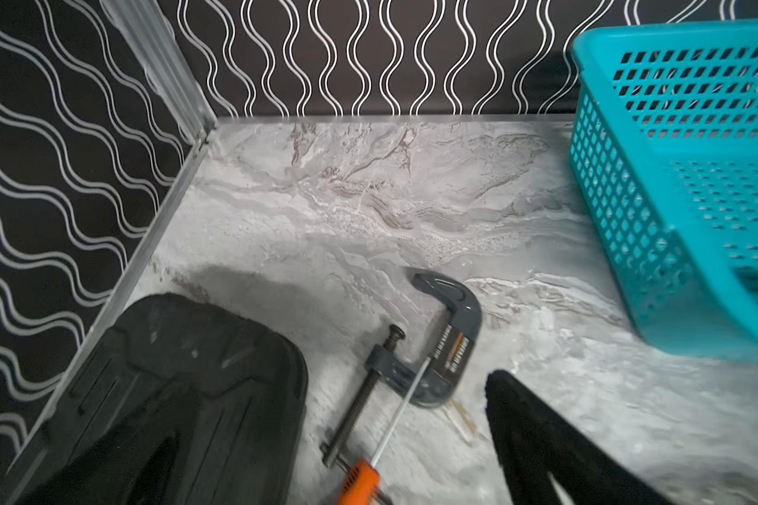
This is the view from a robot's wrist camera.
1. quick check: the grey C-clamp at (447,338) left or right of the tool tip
right
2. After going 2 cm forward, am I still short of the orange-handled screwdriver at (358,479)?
yes
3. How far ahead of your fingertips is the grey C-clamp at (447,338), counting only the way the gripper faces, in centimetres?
10.3 cm
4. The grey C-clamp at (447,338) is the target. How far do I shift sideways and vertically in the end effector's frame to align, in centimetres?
7.7 cm to the right; 8.9 cm down
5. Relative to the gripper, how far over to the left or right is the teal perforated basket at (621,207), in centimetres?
20.3 cm to the right
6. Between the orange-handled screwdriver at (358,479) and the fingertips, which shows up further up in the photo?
the fingertips
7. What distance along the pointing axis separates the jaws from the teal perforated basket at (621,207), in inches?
5.5 in
